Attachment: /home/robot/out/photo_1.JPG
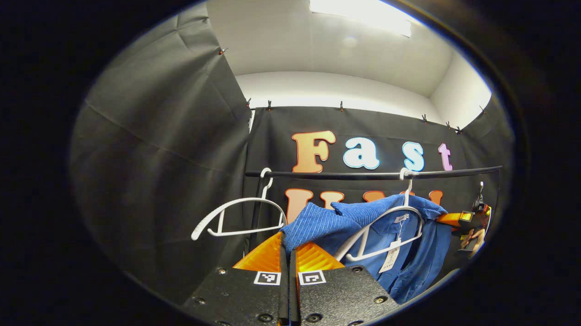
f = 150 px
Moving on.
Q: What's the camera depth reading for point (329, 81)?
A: 176.6 cm
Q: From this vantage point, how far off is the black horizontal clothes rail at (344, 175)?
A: 30.4 cm
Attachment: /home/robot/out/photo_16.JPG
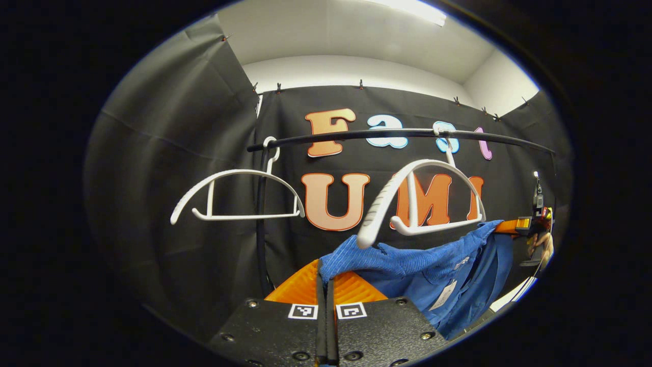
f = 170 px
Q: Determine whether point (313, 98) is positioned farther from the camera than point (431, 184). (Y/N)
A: Y
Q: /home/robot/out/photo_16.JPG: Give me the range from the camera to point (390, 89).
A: 84.3 cm
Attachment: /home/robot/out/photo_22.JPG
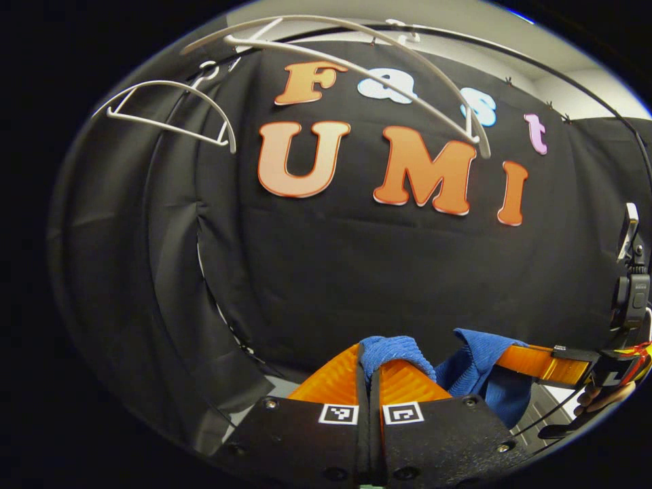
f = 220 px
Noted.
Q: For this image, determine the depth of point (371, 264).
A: 76.5 cm
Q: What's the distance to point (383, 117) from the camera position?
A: 63.3 cm
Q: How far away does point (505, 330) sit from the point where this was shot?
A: 72.1 cm
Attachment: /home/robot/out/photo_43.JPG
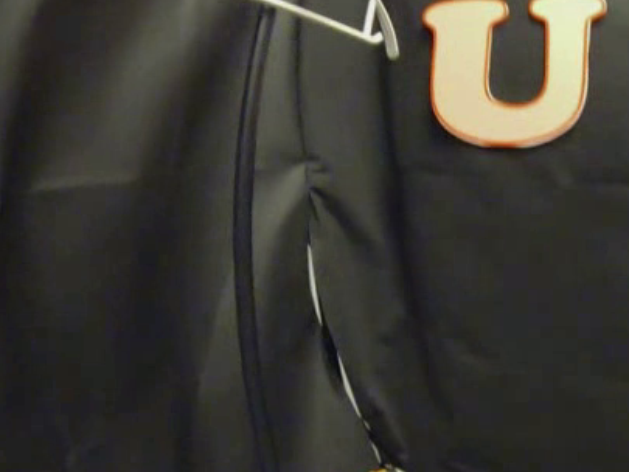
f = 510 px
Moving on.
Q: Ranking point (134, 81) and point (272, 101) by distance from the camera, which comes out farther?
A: point (272, 101)
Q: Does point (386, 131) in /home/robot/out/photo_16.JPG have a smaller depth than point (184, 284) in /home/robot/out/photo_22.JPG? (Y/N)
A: Y
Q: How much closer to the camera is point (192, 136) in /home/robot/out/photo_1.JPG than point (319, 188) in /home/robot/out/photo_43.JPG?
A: 53.6 cm
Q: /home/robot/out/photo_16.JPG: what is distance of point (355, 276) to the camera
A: 10.6 cm
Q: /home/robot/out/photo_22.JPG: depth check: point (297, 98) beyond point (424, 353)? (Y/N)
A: N
